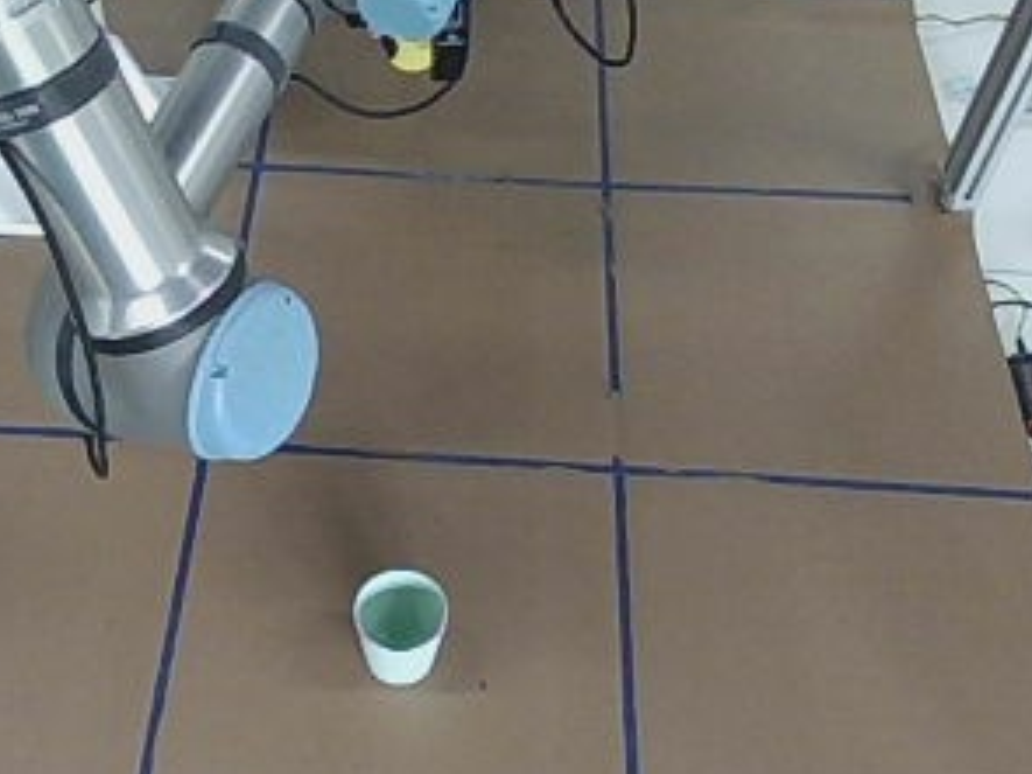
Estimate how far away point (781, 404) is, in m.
1.287
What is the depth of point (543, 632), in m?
1.132
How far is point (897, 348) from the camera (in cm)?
132.4
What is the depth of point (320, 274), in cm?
138.5
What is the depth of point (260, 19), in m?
1.024
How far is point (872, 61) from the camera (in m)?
1.594
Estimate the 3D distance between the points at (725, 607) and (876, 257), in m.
0.496
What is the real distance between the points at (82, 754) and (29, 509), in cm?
25.4
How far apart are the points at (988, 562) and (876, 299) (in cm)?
32.7
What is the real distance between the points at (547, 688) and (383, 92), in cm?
80.3
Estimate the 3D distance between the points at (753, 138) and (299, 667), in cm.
85.8
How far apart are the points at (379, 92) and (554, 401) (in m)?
0.506
